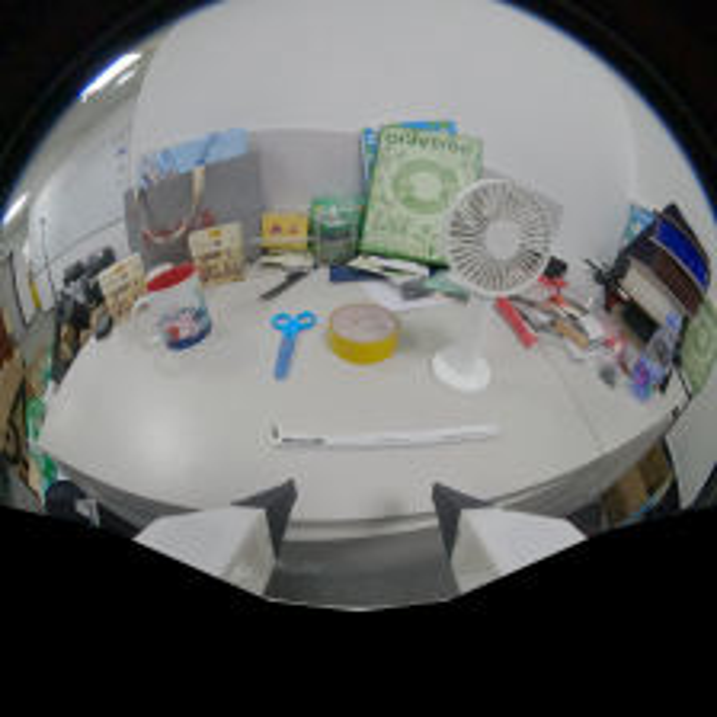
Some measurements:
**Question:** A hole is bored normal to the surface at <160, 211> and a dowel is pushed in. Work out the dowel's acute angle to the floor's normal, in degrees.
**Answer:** About 83°.

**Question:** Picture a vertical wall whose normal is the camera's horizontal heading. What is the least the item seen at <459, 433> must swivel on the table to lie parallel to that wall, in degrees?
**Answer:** About 2°.

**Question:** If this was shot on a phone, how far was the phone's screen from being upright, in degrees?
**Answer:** About 41°.

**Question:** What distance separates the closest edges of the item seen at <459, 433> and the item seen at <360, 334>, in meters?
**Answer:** About 0.096 m.

